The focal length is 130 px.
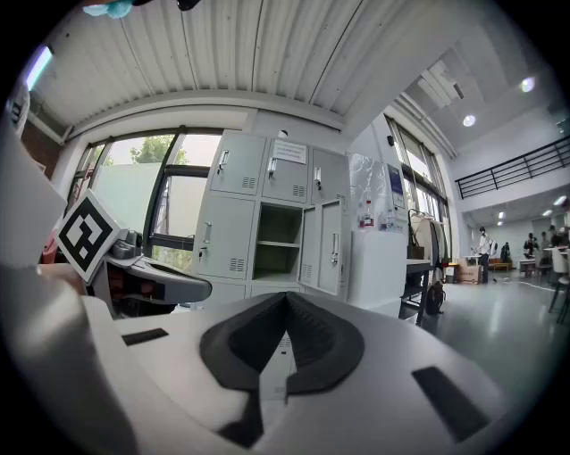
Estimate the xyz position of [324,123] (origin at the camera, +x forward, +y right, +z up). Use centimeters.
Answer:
(145.6, 51.7, 135.9)

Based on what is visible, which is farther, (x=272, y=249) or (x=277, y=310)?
(x=272, y=249)

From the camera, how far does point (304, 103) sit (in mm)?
1340

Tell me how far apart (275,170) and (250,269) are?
0.577 metres

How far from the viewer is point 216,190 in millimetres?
675

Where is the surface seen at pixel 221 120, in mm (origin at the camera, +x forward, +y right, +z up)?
(1351, -817, 1360)

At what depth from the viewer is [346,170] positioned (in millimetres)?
881

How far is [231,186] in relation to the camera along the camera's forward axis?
2.285ft

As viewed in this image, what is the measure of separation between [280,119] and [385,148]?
178.2 centimetres

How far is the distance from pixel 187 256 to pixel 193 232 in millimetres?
280

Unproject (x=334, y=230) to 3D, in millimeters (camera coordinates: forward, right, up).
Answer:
(578, 221, -14)

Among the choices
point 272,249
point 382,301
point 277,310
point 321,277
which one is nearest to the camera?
point 277,310

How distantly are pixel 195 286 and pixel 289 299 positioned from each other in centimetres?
12.8

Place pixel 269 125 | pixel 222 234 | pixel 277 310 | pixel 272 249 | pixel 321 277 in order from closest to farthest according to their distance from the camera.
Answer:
1. pixel 277 310
2. pixel 321 277
3. pixel 222 234
4. pixel 272 249
5. pixel 269 125

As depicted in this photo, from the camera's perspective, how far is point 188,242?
1308mm

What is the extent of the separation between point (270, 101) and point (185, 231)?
1828 mm

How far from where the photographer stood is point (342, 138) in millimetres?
1540

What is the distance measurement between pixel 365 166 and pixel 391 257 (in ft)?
2.517

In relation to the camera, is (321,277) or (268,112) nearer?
(321,277)

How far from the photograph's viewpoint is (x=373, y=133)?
1.731 metres

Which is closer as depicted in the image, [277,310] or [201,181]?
[277,310]

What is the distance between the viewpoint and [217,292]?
610 mm

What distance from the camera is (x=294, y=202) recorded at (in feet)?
2.496
